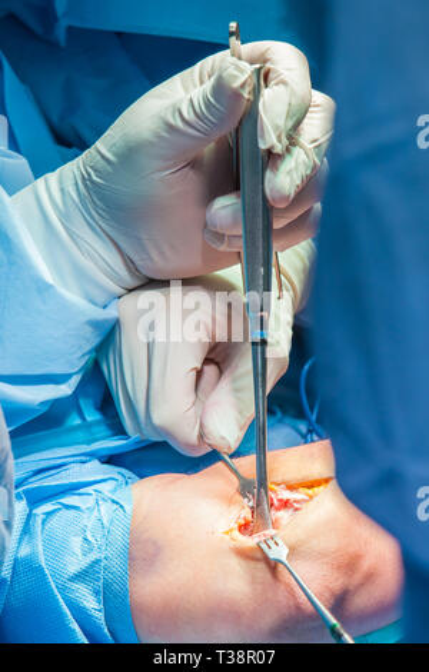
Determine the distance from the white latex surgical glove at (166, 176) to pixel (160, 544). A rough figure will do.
20cm.
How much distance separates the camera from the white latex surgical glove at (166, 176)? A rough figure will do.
50cm.
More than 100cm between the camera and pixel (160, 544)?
No.
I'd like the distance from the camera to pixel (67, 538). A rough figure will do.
45cm.
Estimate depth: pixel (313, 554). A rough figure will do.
43cm.
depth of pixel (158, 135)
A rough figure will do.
49cm.
